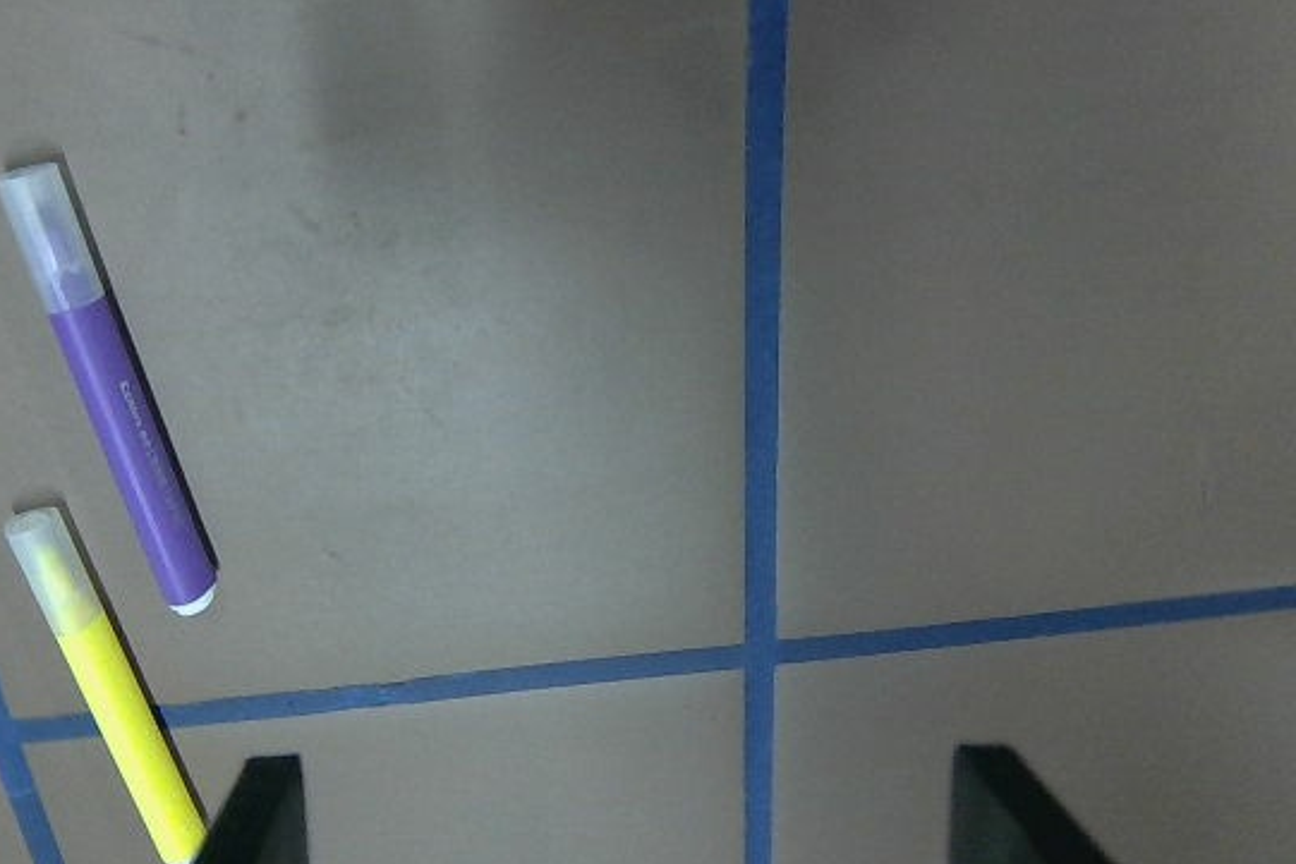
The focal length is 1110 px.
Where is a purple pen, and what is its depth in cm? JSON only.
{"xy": [37, 202], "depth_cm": 27.8}
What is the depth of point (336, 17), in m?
0.268
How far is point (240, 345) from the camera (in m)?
0.301
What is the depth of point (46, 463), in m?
0.312
